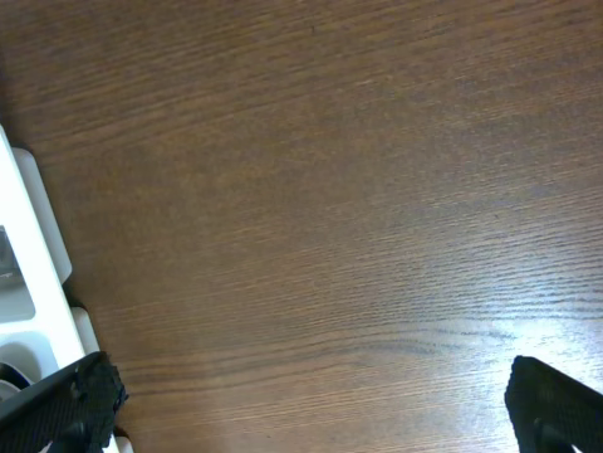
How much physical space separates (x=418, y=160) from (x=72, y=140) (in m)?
0.20

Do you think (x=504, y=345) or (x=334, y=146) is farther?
(x=504, y=345)

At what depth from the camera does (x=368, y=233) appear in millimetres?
240

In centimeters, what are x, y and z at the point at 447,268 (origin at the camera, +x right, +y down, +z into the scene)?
(8.8, 2.5, 24.1)

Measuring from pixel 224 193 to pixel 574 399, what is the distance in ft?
0.66

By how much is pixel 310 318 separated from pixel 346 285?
0.03 metres

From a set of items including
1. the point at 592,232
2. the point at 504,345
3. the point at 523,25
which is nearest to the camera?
the point at 523,25

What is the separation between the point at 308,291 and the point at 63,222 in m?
0.16

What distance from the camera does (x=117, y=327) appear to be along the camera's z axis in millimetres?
274

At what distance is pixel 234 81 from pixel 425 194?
12.4cm

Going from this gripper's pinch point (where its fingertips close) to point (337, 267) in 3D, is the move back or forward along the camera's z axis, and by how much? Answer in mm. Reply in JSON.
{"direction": "forward", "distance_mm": 153}

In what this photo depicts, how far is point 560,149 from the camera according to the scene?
21.7cm

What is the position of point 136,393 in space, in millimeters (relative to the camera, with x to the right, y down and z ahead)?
(-116, 117, 288)

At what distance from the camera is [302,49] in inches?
8.53

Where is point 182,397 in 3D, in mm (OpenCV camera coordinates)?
(-82, 118, 285)

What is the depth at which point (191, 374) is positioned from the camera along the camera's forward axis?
27.9 cm

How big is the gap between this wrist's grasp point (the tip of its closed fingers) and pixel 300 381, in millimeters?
190

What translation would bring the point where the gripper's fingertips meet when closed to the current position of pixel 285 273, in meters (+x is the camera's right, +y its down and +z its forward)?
(-0.011, -0.005, 0.158)

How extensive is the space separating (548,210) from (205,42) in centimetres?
21.2

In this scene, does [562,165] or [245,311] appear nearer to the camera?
[562,165]

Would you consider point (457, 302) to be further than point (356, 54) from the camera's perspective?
Yes

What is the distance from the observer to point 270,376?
0.27 m

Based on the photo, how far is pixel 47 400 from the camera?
7.1 centimetres

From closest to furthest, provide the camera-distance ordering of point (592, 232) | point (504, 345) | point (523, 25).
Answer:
1. point (523, 25)
2. point (592, 232)
3. point (504, 345)

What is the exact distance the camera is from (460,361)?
0.26 m

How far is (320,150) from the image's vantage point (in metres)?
0.23

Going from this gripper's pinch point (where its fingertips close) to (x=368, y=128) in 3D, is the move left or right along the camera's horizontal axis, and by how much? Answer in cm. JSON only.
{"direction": "right", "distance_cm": 3.5}
